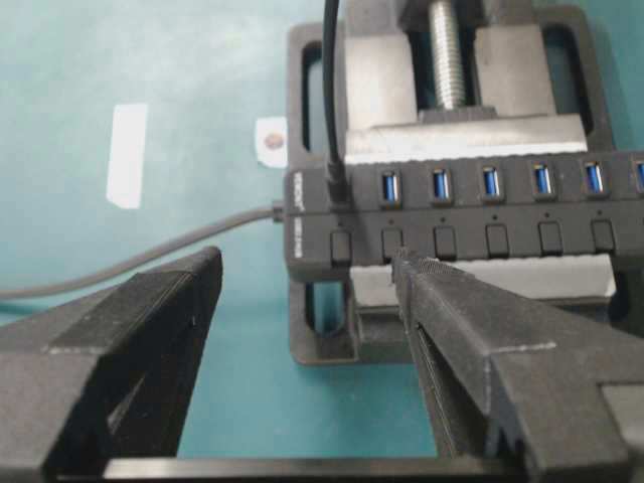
Check which of the fixed hub at (x=483, y=215) and point (x=320, y=287) is farther from the camera.
Answer:
point (x=320, y=287)
Check which of the USB at (x=337, y=187) and point (x=539, y=84) is farther from the camera.
Answer:
point (x=539, y=84)
Check which of point (x=45, y=217) and point (x=463, y=195) is farther from the camera.
Answer:
point (x=45, y=217)
